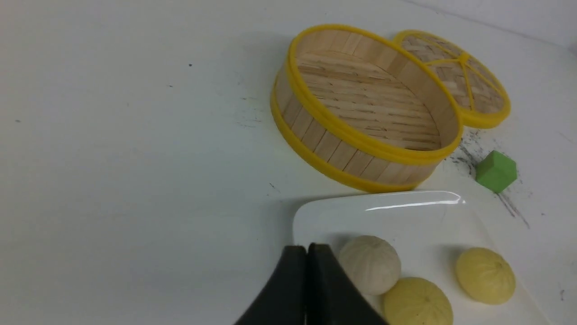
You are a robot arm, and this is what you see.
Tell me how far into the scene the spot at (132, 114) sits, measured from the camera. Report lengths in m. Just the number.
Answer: 0.391
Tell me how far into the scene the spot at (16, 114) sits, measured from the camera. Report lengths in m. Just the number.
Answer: 0.344
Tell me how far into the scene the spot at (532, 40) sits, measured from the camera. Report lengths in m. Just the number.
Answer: 1.038
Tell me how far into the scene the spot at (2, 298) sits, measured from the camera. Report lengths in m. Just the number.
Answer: 0.256
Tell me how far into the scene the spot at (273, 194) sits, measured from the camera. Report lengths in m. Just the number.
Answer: 0.393
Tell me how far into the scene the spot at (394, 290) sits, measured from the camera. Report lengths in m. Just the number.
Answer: 0.335
